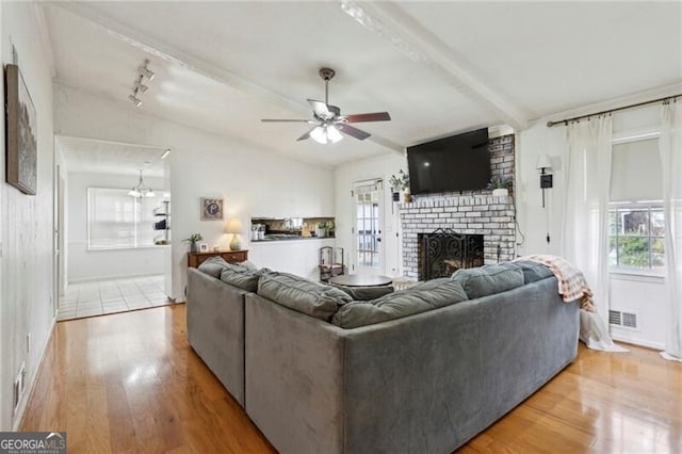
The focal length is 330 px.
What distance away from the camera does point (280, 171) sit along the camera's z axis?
263 inches

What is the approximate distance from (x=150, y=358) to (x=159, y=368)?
294 mm

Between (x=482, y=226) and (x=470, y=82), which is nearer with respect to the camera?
(x=470, y=82)

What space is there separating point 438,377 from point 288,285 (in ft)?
3.04

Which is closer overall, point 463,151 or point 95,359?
point 95,359

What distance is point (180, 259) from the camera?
5.49 meters

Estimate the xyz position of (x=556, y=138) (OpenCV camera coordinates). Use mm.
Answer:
(2526, -1042, 3889)

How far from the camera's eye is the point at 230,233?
5.98 meters

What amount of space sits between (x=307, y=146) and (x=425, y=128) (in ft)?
7.62

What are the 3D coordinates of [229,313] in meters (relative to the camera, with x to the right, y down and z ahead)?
(-0.78, 0.61, 2.32)

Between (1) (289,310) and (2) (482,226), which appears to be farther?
(2) (482,226)

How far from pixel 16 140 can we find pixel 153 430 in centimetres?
187

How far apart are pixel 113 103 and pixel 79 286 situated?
4.11 m

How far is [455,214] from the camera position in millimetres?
4852

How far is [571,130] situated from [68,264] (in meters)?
9.27

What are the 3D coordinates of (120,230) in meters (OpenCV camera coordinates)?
(-5.22, 0.09, 7.88)

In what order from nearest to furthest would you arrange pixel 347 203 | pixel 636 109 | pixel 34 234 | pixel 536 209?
pixel 34 234
pixel 636 109
pixel 536 209
pixel 347 203

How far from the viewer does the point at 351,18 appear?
2.72m

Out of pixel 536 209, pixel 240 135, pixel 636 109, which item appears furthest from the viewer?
pixel 240 135

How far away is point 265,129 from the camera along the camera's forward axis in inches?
217

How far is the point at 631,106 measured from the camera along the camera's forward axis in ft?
10.9

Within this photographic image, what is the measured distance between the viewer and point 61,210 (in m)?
5.40

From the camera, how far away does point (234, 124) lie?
17.7 feet
